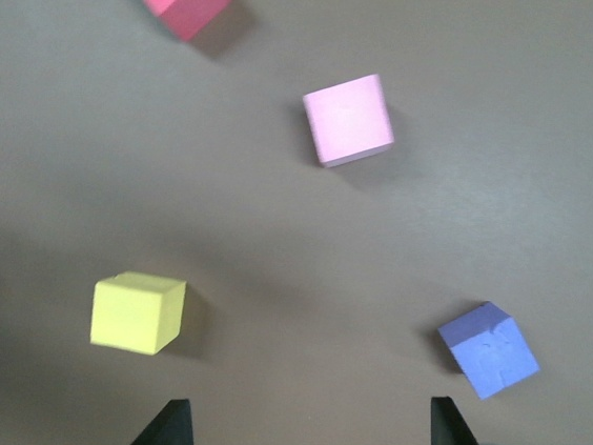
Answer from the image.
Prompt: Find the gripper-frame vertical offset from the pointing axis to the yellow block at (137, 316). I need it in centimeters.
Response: Down 2.0 cm.

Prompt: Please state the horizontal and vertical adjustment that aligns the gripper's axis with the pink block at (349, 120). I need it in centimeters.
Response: Right 2.2 cm, up 15.1 cm.

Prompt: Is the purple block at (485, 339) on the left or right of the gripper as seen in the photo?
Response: Right.

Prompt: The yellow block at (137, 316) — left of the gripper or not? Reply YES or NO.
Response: YES.

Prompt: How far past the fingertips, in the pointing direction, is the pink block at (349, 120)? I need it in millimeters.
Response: 201 mm.

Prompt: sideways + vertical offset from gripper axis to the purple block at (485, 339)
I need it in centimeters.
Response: Right 14.6 cm, down 4.1 cm.

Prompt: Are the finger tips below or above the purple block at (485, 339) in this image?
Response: Below.

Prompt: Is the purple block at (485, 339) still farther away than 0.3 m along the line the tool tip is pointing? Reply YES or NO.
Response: NO.

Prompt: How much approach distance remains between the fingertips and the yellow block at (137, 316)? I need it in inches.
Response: 8.1 in.

